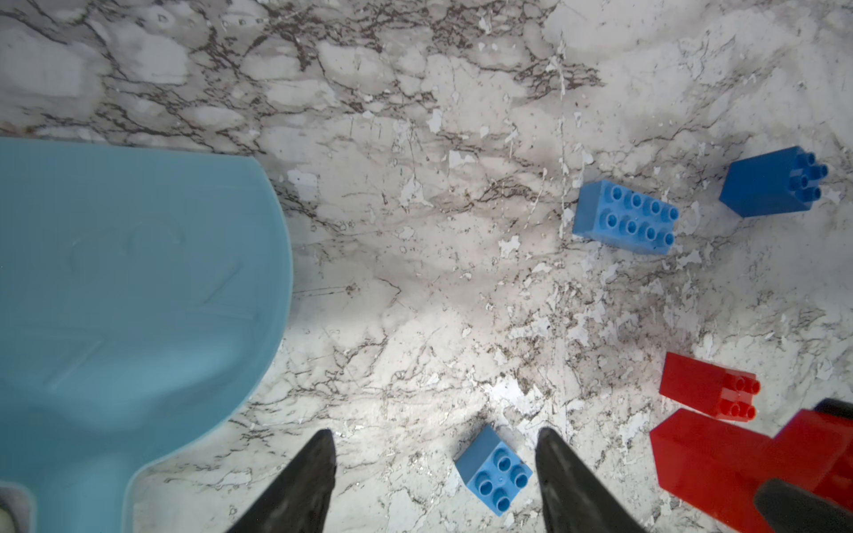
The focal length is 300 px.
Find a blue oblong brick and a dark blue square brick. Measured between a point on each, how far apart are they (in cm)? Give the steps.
Blue oblong brick: at (623, 217), depth: about 19.2 cm
Dark blue square brick: at (775, 182), depth: about 20.5 cm
Offset in the image plane: about 11.7 cm
Depth offset = 20.5 - 19.2 = 1.3 cm
Straight-line distance = sqrt(offset in the image plane^2 + depth offset^2) = sqrt(11.7^2 + 1.3^2) = 11.8 cm
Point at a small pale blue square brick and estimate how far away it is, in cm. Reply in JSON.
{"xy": [494, 467], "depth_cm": 17.7}
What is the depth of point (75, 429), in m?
0.135
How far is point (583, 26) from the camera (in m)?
0.200
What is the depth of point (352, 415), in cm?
17.5
